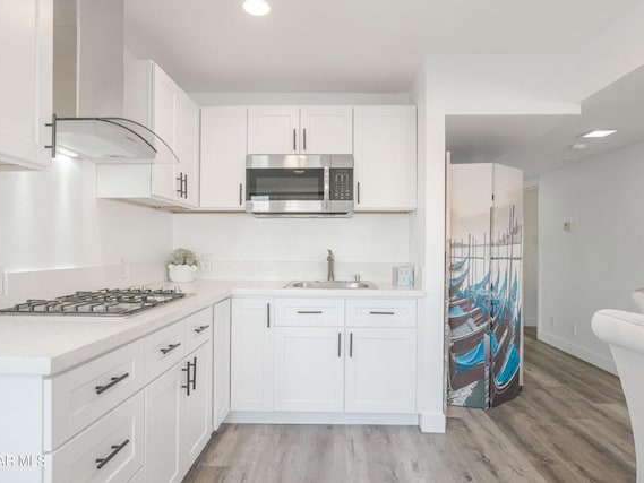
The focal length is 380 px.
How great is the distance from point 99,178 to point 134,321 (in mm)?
1218

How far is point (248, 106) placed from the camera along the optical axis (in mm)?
2816

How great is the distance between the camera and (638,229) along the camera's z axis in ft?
11.0

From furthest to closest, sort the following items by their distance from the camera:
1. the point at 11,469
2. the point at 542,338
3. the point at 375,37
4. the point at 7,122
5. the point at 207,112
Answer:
the point at 542,338, the point at 207,112, the point at 375,37, the point at 7,122, the point at 11,469

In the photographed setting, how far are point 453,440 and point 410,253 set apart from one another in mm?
1312

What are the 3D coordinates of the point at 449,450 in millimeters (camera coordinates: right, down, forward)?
(745, 1218, 2215)

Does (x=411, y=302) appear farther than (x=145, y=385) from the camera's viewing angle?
Yes

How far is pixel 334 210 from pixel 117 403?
72.5 inches

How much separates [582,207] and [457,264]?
2230mm

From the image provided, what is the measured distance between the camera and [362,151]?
2.77 metres

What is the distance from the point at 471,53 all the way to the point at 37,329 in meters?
2.69

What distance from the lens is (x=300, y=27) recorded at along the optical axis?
2172mm

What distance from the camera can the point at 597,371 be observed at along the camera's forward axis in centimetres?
361

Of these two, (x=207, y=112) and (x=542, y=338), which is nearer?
(x=207, y=112)

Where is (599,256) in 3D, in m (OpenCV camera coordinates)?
(2.78, 0.15, 3.79)

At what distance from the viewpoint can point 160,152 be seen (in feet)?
6.04

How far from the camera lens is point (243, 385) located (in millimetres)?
2495

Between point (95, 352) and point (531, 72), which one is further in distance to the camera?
point (531, 72)

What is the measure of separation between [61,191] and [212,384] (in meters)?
1.28

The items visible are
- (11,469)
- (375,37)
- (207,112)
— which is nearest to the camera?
(11,469)

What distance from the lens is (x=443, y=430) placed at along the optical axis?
7.96 ft

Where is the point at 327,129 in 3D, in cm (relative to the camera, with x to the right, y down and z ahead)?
(4, -81, 277)

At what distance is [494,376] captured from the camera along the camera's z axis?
2830mm
